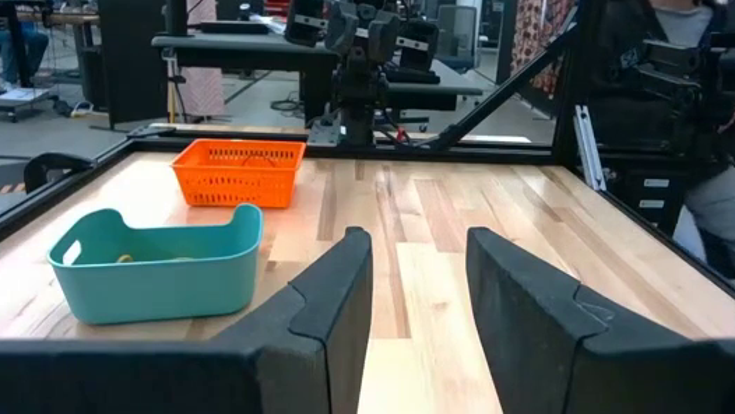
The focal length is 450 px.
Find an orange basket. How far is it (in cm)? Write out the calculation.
Position in the image: (234, 171)
Opposite edges: (175, 171), (295, 175)
Size in pixels = √((295 - 175)² + (175 - 171)²) = 120 px
True size ≈ 14.0 cm
Depth = focal length × true size / size in pixels = 450 × 14.0 / 120 = 52.5 cm
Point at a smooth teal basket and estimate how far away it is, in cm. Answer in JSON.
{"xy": [185, 279], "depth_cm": 33.3}
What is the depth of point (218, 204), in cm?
55.4
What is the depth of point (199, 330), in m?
0.348
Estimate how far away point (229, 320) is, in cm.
36.2
